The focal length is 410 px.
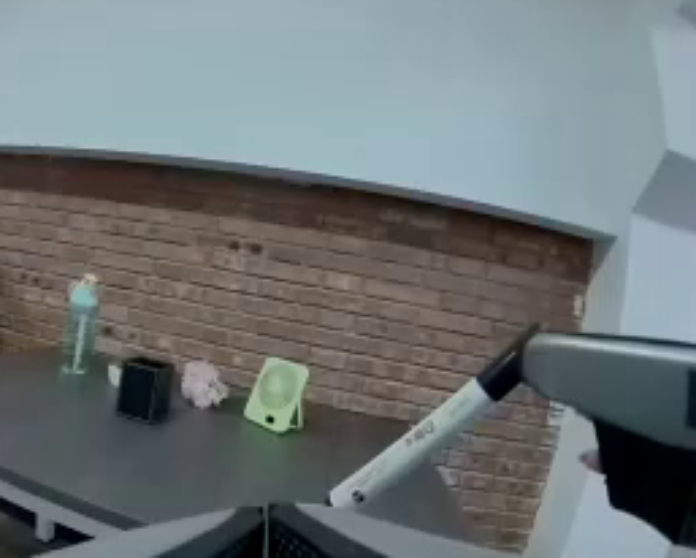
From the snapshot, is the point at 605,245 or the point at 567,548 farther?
the point at 605,245

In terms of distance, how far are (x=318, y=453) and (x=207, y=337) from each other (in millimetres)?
617

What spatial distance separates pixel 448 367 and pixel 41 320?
1.447 metres

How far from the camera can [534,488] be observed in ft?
4.127

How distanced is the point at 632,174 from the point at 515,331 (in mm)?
635

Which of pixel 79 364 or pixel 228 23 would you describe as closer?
pixel 79 364

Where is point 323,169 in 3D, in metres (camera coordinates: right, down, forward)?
(-0.066, -0.319, 1.173)

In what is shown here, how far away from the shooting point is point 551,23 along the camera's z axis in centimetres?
124.2

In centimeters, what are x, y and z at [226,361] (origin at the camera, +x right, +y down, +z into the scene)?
(-38.9, 26.7, 125.5)

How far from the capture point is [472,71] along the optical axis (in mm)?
1213

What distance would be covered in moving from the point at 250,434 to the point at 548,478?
104.4 centimetres

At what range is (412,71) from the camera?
1.206m

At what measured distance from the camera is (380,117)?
119.0 centimetres

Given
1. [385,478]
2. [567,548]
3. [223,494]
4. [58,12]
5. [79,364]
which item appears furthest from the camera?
[58,12]

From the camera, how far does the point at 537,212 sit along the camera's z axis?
1.188m

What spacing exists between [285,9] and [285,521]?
1.480 meters

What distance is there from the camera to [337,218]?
130.5cm

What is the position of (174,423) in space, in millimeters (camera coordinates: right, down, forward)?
(-367, 313, 790)

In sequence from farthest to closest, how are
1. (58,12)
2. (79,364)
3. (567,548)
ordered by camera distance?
(58,12)
(567,548)
(79,364)

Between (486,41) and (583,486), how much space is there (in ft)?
4.533

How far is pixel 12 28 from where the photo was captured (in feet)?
3.903

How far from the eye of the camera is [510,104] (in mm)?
1210

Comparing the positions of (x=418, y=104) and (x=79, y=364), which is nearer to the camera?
(x=79, y=364)
